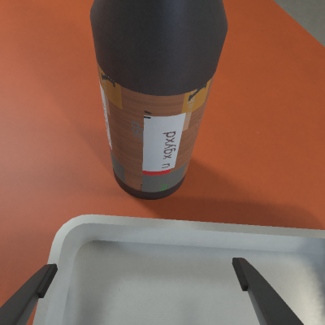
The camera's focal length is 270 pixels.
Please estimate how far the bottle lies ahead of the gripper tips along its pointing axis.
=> 3.1 centimeters
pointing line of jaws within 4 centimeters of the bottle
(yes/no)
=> no
